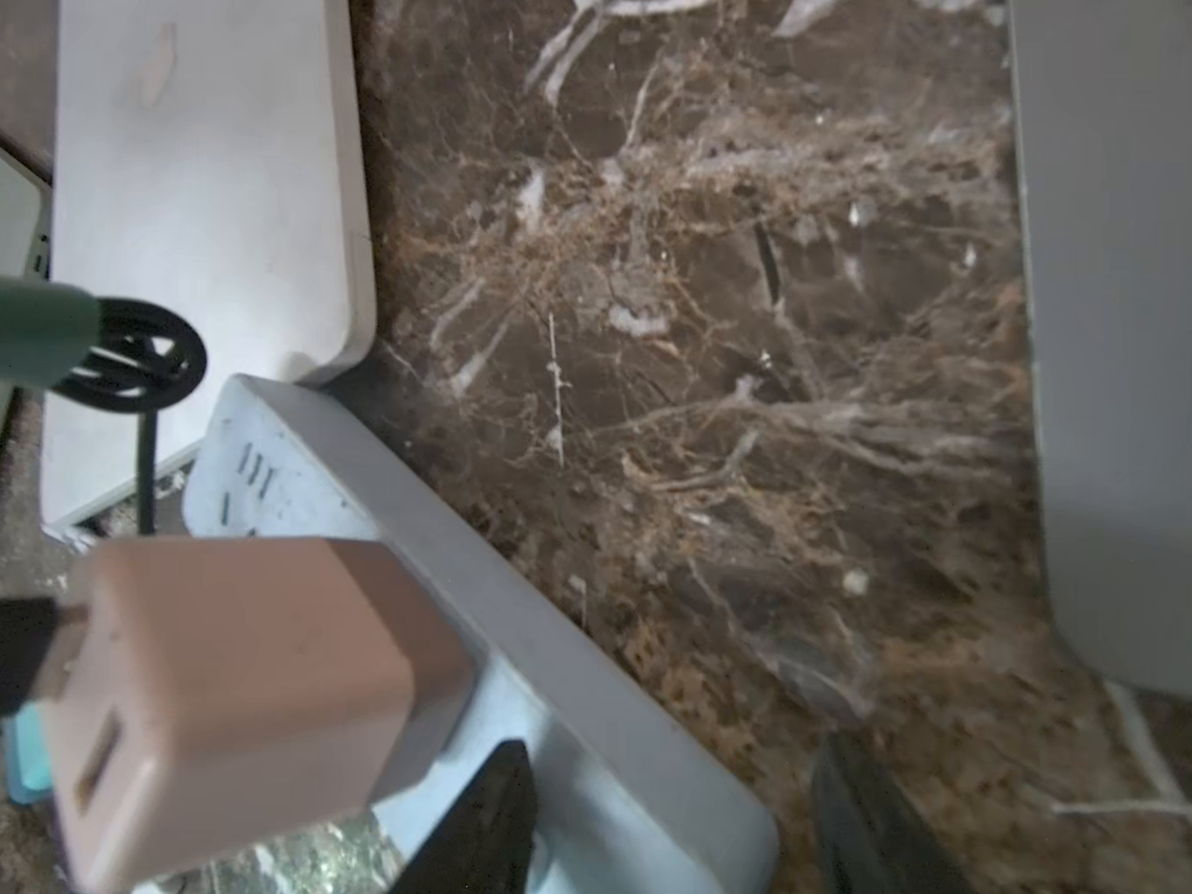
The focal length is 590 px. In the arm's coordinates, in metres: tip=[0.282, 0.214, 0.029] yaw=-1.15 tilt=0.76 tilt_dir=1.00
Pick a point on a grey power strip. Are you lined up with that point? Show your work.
Grey power strip: at (656, 831)
Where the gripper would land if lowered straight down: (684, 765)
Offset right in the picture ≈ 0.000 m
Offset up in the picture ≈ -0.005 m
Picture right, in the arm's axes = (cos(yaw), sin(yaw)) = (cos(-1.15), sin(-1.15)) = (0.408, -0.913)
Picture up, in the arm's axes = (-sin(yaw), cos(yaw)) = (0.913, 0.408)
Move = offset right × picture right + offset up × picture up = 0.000 × (0.408, -0.913) + (-0.005) × (0.913, 0.408) = (-0.005, -0.002) m
New position = tip + move = (0.282, 0.214) + (-0.005, -0.002) = (0.277, 0.212) m
Length of the move = √((-0.005)² + (-0.002)²) = 0.005 m
Lined up (within 0.02 m)? 0.005 < 0.02, so yes
